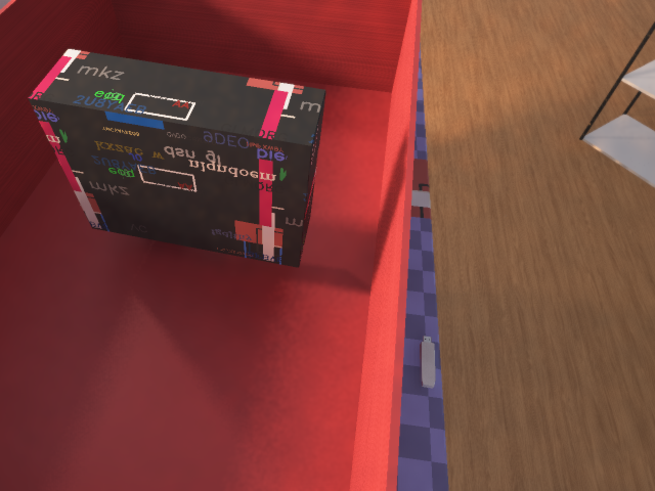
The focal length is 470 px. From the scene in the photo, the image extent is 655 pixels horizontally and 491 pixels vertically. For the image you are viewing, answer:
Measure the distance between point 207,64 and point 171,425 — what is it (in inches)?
19.90

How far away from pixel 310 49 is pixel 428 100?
162.3 centimetres

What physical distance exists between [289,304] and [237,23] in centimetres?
39.5

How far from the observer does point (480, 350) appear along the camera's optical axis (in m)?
1.423

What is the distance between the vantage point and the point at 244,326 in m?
0.435

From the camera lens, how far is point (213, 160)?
338mm

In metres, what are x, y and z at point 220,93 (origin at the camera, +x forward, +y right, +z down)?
(0.336, -0.078, -0.110)

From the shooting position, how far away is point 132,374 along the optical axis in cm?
39.8

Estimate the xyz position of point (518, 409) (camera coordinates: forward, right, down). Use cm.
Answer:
(132.6, 51.1, 44.4)

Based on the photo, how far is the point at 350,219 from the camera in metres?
0.525

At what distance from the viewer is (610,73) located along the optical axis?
7.757ft

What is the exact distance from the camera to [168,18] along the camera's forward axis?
2.044 ft

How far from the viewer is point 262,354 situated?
421 mm

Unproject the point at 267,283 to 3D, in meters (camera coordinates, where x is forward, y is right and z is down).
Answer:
(0.466, -0.060, 0.038)

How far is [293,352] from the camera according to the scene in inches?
16.71

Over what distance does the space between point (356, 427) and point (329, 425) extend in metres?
0.022

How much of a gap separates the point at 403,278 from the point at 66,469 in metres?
0.298
